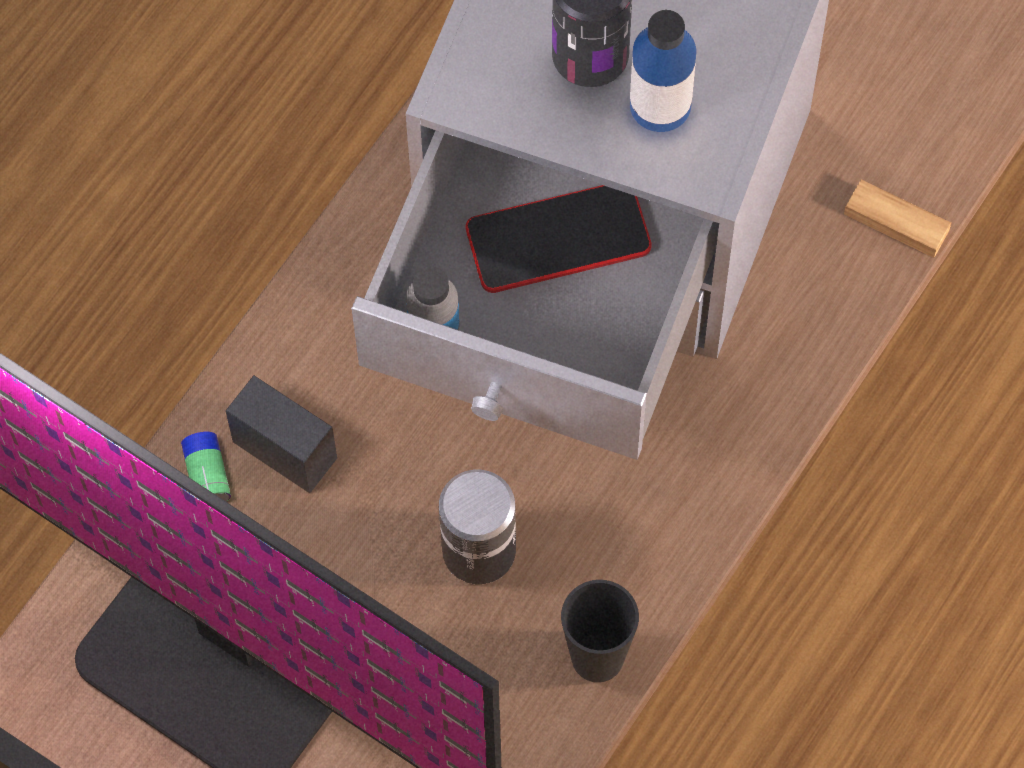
Please work out how wide the can near column 478, row 526 is. Reply in plain English.
Answer:
I'd say 7 cm.
What's the camera depth reading for the block near column 897, row 218? Reply in plain English.
Answer:
Estimated at 299 cm.
Please check if the bottle near column 662, row 73's width goes beyond 10 cm. (Y/N)
Answer:
N
Depth estimate for the battery, please. Reply in plain English.
Answer:
289 cm or so.
